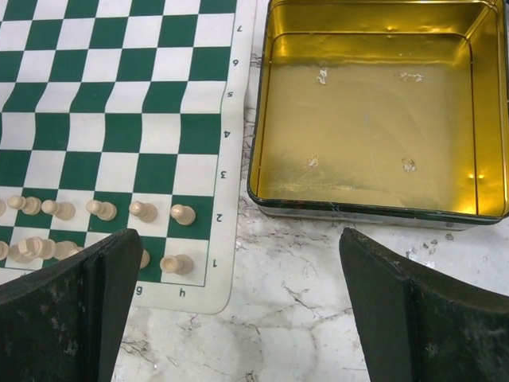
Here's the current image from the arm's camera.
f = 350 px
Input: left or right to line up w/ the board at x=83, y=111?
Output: Left for the board at x=83, y=111.
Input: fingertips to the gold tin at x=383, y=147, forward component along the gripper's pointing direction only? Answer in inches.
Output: Something like 5in.
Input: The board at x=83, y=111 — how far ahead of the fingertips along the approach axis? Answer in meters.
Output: Estimated 0.19m.
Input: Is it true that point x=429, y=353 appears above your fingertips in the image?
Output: No.
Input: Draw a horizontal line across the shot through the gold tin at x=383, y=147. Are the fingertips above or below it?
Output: The fingertips appear below the gold tin at x=383, y=147 in the shot.
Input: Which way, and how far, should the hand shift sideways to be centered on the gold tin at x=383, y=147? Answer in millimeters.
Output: It comes to 114mm to the right.
